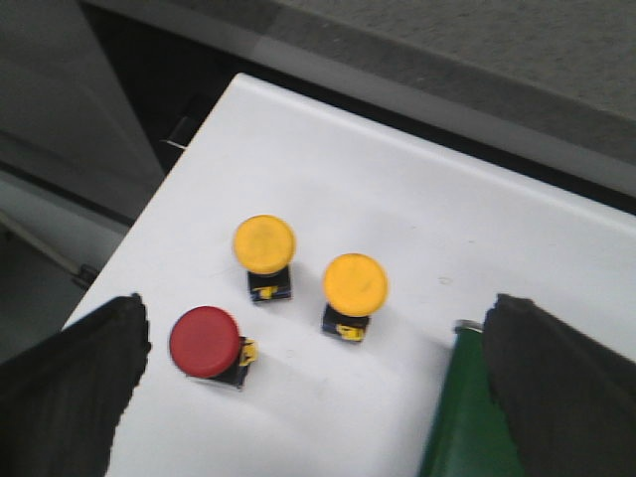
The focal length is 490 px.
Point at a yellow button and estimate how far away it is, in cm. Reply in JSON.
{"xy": [354, 282], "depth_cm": 28.0}
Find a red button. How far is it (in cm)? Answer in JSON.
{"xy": [204, 337], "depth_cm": 26.3}
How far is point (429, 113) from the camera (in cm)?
40.1
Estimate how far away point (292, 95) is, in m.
0.435
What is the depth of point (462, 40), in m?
0.340
